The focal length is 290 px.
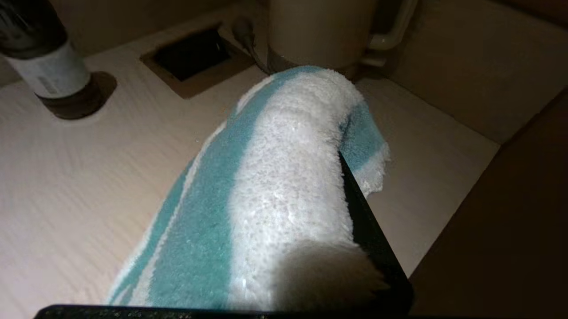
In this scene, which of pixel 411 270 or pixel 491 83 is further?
pixel 491 83

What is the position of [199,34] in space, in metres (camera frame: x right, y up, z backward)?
(-0.128, 0.196, -0.434)

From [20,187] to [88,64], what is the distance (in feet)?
0.714

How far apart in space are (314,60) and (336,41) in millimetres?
35

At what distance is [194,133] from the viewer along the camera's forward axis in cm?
36.4

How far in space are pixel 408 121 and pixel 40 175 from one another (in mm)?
459

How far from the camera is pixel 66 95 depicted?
33.5cm

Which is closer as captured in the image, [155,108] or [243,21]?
[155,108]

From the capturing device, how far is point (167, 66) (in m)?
0.425

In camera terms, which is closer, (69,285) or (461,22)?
(69,285)

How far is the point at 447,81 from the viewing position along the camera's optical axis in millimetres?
391

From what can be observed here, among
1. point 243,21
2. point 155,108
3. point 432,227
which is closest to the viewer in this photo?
point 432,227

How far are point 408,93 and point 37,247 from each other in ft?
1.619

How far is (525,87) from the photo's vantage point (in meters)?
0.332

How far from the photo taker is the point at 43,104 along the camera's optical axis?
347 millimetres

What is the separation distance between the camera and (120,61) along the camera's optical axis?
438mm

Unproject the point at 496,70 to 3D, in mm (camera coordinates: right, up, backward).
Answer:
(257, 112, -343)

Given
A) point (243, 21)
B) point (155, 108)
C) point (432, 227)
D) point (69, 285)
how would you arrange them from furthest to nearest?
point (243, 21) → point (155, 108) → point (432, 227) → point (69, 285)

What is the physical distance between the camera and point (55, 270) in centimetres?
25.7

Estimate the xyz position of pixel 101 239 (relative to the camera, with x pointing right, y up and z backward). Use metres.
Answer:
(-0.177, -0.074, -0.277)

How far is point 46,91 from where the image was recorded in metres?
0.324

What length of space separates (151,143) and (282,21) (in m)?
0.222

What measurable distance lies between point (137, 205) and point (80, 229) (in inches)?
2.17
